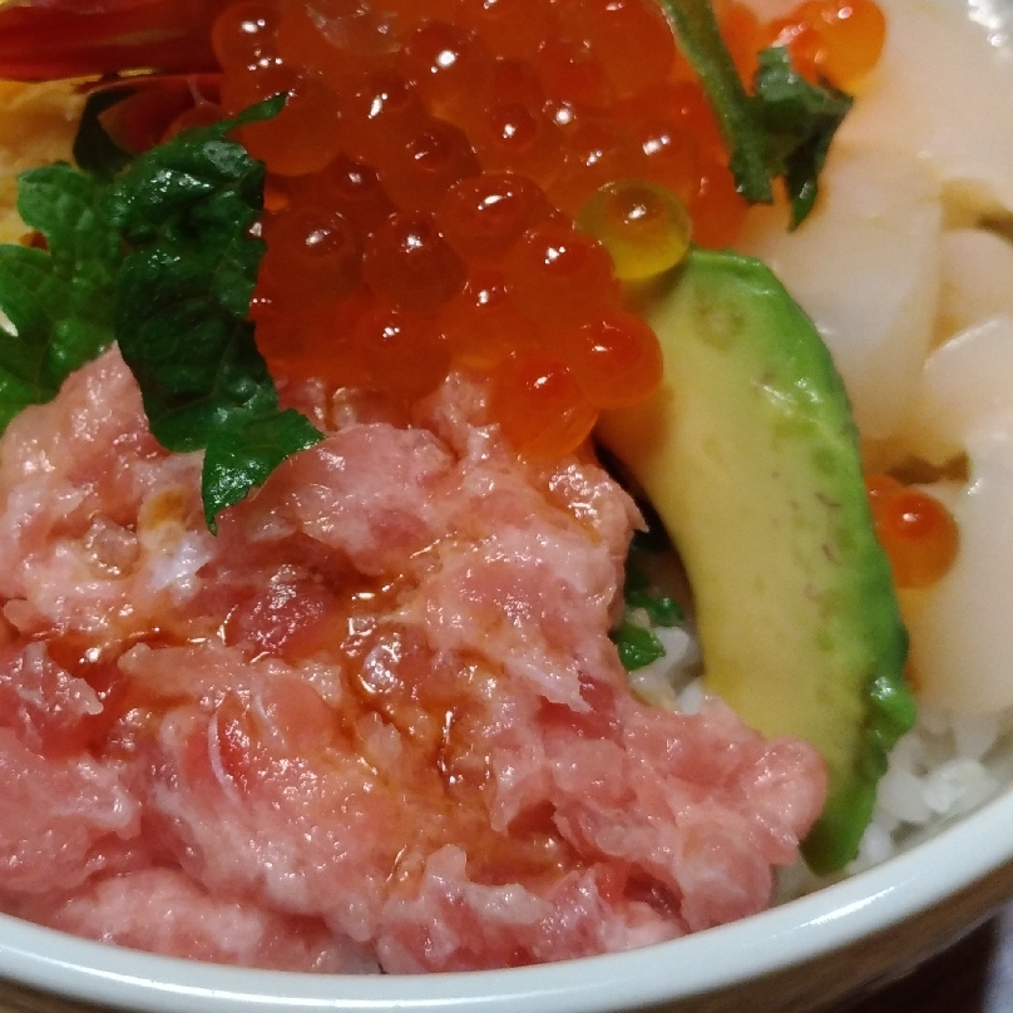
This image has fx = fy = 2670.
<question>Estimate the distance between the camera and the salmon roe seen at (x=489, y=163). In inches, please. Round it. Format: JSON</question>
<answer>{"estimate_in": 10}</answer>
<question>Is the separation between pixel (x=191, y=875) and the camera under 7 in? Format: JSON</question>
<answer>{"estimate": false}</answer>
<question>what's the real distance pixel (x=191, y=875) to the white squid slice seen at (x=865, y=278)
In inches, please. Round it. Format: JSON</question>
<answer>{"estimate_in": 4}</answer>
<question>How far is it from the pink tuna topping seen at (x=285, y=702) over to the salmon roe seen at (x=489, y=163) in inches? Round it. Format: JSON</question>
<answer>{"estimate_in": 2}</answer>
